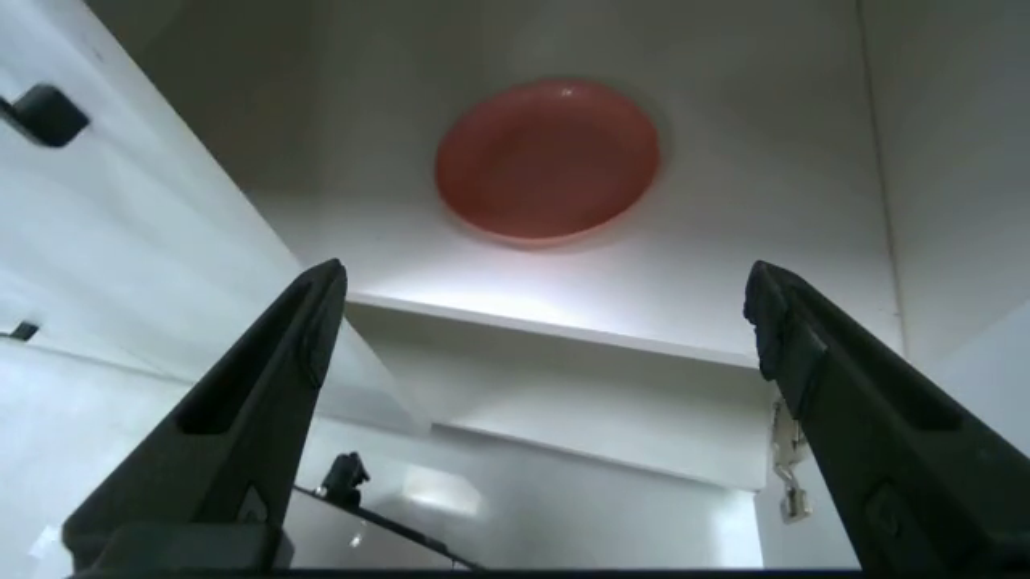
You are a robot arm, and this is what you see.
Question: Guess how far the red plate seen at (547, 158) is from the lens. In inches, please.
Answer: Its depth is about 15.2 inches.

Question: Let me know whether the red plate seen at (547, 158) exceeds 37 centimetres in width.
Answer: no

